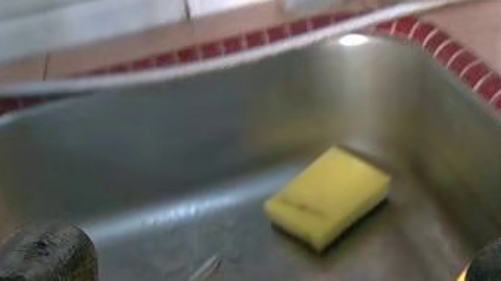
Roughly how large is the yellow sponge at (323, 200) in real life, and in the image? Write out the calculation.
Physical span: about 9.9 cm
Edge pixels: (286, 232), (367, 164)
Span in the image = sqrt((367 - 286)^2 + (232 - 164)^2) = 106 px
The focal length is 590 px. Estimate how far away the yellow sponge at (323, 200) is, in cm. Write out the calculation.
Depth = focal length * physical span / span in the image = 590 * 9.9 / 106 = 55.1 cm
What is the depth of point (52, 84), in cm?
48.3
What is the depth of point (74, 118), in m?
0.496
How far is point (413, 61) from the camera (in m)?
0.470
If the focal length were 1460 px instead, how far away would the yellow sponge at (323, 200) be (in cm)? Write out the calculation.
Depth = focal length * physical span / span in the image = 1460 * 9.9 / 106 = 136.4 cm
